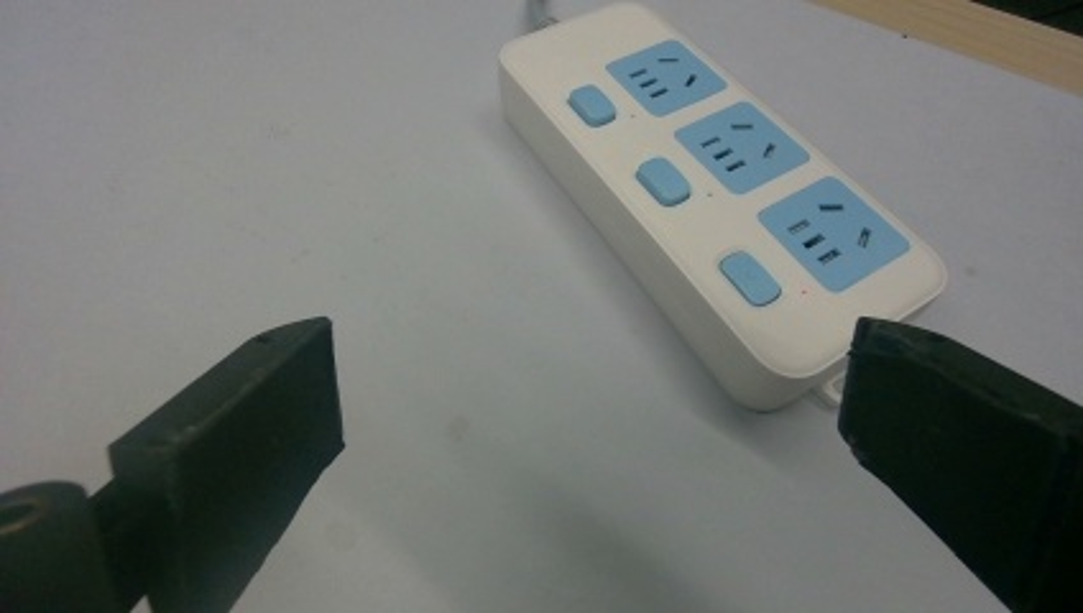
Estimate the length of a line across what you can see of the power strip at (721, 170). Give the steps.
True span ≈ 7.5 cm
Opposite edges: (629, 270), (773, 115)
Span in pixels = √((773 − 629)² + (270 − 115)²) = 212 px
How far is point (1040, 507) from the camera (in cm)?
6.3
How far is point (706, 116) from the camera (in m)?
0.194
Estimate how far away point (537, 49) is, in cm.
21.4
